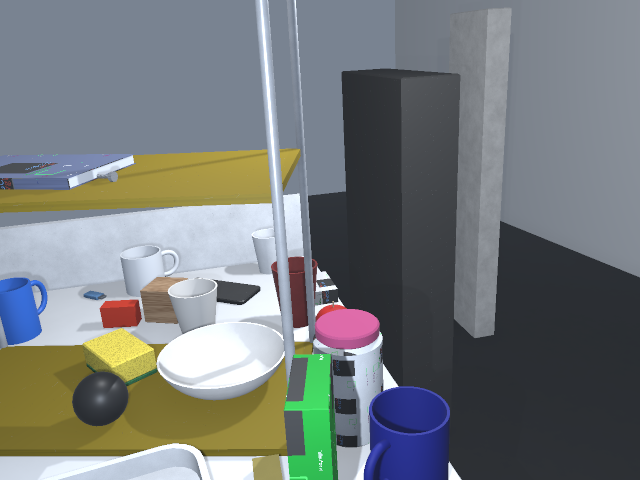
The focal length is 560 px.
Checking: how far is the jar located at <352, 369> from my camera right now? ~62.8 centimeters
Determine the distance from the jar located at <352, 369> to the mug located at <20, 309>. ~62.8 centimeters
Which would the camera see as farther away: the spot at <275, 381> or the mug located at <20, 309>? the mug located at <20, 309>
What's the depth to the spot at <126, 253>? ~114.6 centimeters
Please identify which of the spot at <197, 377> and the spot at <550, 161> is nearest the camera. the spot at <197, 377>
